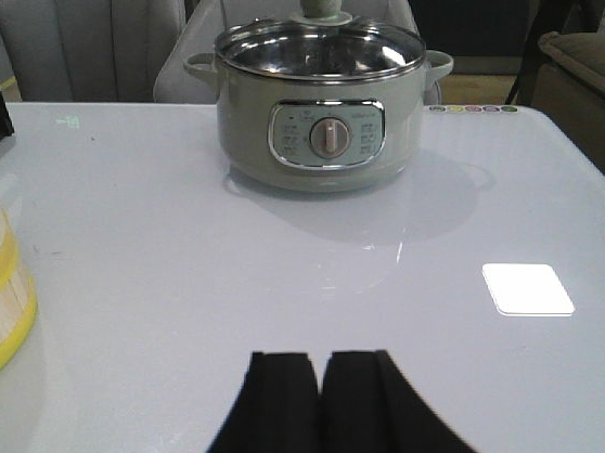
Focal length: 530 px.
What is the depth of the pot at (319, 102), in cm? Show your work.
Physical size ~ 17.8 cm
Edge pixels: (317, 25), (321, 191)
Size in pixels = sqrt((321 - 317)**2 + (191 - 25)**2) = 166 px
Depth = focal length * physical size / size in pixels = 530 * 17.8 / 166 = 56.8 cm
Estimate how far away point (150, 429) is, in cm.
35.9
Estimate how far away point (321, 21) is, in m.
0.578
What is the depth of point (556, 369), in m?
0.407
